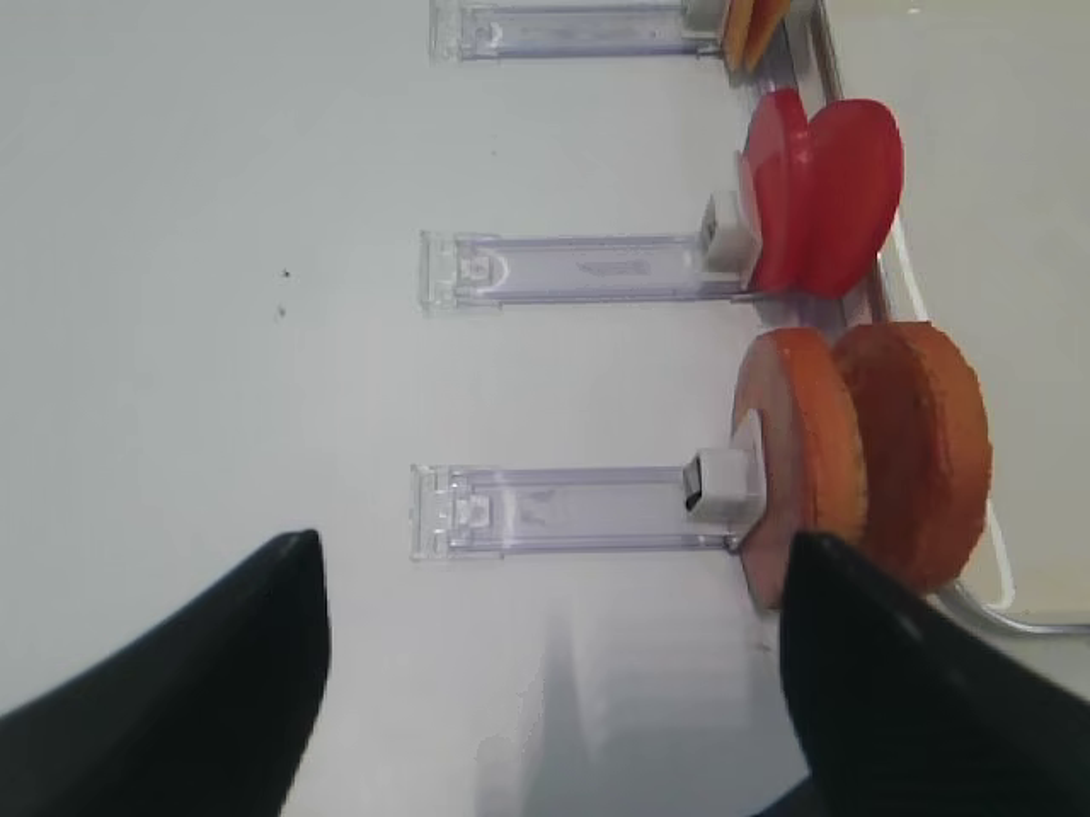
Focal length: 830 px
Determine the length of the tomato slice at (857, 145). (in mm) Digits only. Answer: 74
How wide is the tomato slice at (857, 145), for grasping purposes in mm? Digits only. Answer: 29
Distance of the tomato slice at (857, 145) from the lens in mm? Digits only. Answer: 317
